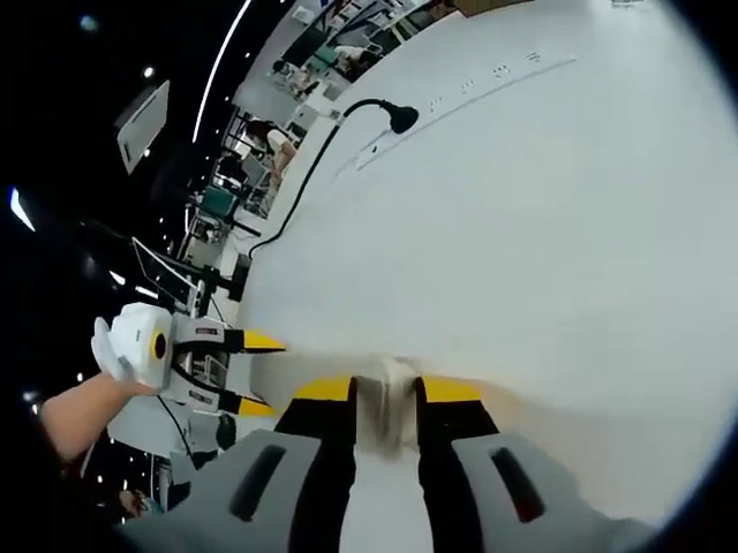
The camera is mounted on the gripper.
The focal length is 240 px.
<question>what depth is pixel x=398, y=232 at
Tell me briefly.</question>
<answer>About 7.6in.</answer>
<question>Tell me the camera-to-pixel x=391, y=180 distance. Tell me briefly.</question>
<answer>It's 9.1in away.</answer>
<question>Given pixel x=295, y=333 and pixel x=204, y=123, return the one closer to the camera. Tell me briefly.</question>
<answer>The closer one is pixel x=295, y=333.</answer>
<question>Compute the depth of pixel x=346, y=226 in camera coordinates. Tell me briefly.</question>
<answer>Maybe 10.3in.</answer>
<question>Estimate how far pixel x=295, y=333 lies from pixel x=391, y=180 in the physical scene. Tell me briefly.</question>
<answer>Looks like 7.8in.</answer>
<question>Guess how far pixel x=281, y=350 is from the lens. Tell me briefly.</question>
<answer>Around 10.0in.</answer>
